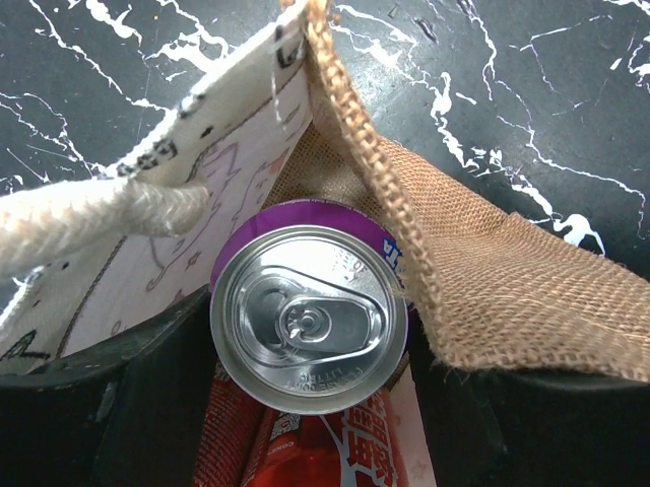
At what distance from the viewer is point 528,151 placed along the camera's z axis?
8.07 inches

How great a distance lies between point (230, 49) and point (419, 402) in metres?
0.19

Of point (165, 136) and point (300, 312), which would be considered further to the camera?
point (300, 312)

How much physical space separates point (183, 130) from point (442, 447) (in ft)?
0.27

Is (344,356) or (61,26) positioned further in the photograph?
(61,26)

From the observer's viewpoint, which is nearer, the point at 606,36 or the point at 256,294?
the point at 256,294

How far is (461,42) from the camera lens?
7.82 inches

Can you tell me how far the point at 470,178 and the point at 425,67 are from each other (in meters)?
0.06

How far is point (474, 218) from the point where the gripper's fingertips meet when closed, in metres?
0.10

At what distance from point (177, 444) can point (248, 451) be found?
0.289ft

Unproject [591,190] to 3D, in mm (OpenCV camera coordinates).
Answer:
(143, -29, 206)

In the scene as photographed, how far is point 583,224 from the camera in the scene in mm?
209

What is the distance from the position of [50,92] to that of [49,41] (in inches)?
1.05

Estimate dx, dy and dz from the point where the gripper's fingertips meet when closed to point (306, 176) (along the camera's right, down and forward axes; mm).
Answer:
(-4, -54, 52)

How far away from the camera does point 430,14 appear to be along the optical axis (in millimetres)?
198

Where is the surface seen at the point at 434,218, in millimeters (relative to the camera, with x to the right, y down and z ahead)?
(55, -13, 190)

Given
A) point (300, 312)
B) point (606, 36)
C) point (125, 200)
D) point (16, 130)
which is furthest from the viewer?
point (16, 130)

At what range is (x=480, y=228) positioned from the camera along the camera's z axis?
0.636ft

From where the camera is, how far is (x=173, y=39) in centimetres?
20.7

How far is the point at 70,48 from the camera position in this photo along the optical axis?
211mm

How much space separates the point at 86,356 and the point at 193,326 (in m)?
0.03

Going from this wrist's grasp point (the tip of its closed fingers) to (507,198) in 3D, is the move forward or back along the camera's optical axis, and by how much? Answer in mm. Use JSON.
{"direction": "forward", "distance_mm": 60}

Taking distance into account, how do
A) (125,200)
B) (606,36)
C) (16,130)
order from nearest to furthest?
(125,200)
(606,36)
(16,130)

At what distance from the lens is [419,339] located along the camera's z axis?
100mm

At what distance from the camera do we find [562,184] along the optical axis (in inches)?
8.12

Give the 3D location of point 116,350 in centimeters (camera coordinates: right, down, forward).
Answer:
(-4.2, 2.2, 8.3)

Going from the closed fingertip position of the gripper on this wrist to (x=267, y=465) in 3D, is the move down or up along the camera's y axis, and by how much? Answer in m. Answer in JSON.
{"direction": "down", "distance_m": 0.055}
